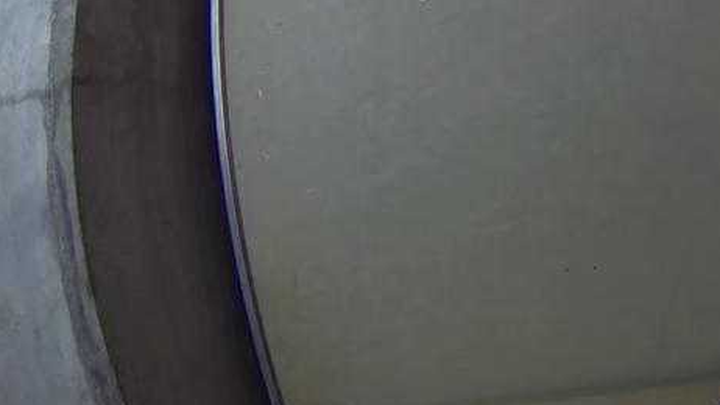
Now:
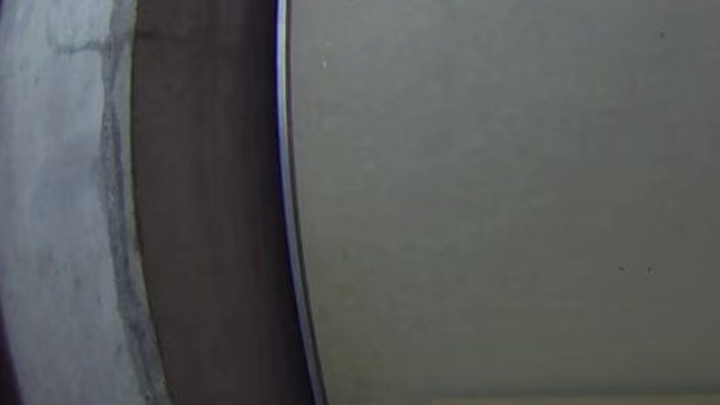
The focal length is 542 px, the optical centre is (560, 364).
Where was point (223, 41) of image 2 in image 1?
[160, 79]
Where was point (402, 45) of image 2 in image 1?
[334, 68]
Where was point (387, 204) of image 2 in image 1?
[331, 228]
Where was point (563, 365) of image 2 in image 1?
[519, 371]
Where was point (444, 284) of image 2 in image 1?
[394, 302]
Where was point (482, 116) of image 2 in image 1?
[417, 131]
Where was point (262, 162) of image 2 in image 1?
[207, 197]
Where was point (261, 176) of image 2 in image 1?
[207, 211]
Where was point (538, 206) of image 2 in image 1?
[479, 216]
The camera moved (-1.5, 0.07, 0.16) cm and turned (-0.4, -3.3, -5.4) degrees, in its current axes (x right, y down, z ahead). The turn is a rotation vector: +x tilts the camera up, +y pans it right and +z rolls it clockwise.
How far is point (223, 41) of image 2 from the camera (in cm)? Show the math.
Match in image 1: (160, 79)
Lens distortion: too large to triangulate
Depth by eye ≈ 45.9 cm
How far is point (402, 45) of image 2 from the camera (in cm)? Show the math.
Match in image 1: (334, 68)
Lens distortion: too large to triangulate
Depth by eye ≈ 51.1 cm
